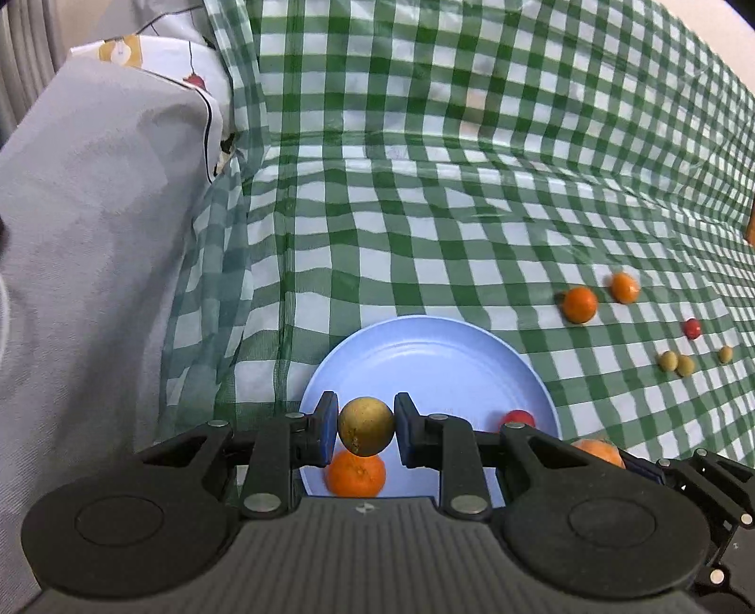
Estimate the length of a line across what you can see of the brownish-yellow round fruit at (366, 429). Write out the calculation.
Real span ≈ 2.3 cm
Edge pixels: (366, 396), (366, 456)
Span in the image = 456 - 396 = 60 px
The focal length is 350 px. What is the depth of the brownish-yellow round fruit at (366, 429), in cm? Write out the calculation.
Distance from the camera = focal length × real span / span in the image = 350 × 2.3 / 60 = 13.4 cm
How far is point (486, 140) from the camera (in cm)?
48.9
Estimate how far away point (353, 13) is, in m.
0.332
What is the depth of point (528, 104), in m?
0.439
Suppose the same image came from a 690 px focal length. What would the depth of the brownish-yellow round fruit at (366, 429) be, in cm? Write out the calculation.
Distance from the camera = focal length × real span / span in the image = 690 × 2.3 / 60 = 26.4 cm
